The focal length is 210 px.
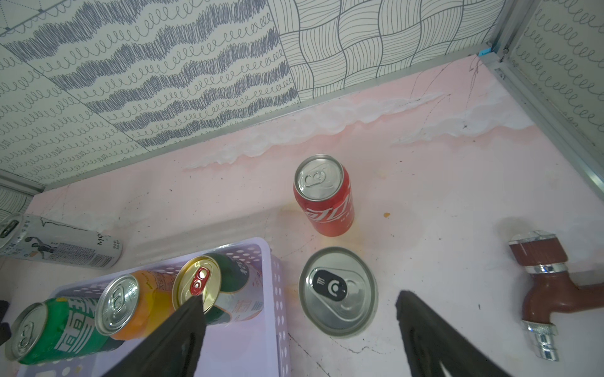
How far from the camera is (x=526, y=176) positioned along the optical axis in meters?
0.275

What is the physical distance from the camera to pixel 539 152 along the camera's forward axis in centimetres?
28.4

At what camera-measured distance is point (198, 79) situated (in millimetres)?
408

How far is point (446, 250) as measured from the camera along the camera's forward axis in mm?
264

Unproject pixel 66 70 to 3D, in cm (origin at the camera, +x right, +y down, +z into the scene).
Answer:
(-40.9, -18.6, 37.1)

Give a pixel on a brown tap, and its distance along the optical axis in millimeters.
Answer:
(548, 281), 210 millimeters

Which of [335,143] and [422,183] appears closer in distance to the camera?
[422,183]

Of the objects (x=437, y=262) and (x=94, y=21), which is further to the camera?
(x=94, y=21)

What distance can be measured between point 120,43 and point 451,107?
0.552m

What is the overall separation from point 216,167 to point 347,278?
1.202 ft

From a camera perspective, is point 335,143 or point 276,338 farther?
point 335,143

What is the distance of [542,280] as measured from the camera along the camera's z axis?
0.213 meters

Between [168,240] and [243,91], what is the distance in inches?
12.10

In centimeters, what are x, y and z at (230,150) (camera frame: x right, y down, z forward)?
(-14.6, -6.6, 44.9)

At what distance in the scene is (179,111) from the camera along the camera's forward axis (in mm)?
463

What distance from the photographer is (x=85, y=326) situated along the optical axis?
0.271 meters

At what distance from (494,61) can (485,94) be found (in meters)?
0.095

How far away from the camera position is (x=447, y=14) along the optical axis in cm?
36.4
